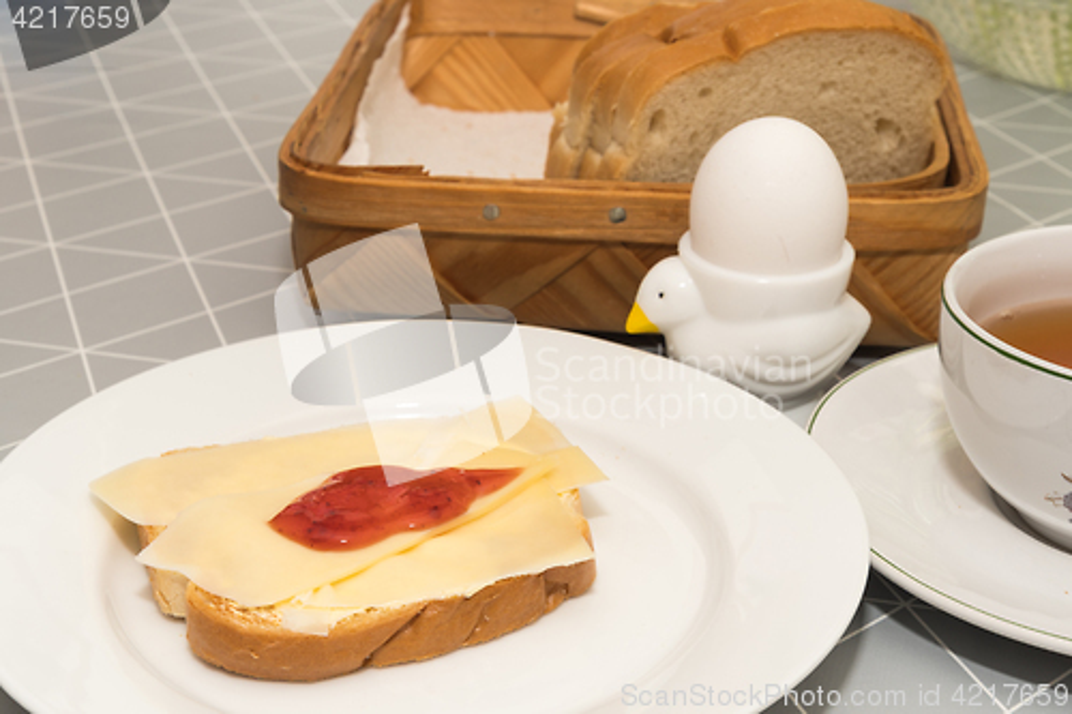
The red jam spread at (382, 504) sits 14.9 in from the camera.
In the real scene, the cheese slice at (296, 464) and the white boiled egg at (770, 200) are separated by 6.1 in, point to point.
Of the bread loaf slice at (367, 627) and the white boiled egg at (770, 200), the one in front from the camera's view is the bread loaf slice.
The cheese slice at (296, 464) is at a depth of 15.8 in.
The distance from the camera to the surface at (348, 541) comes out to 14.5 in.
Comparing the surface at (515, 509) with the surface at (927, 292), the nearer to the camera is the surface at (515, 509).
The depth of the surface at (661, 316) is 18.3 in.
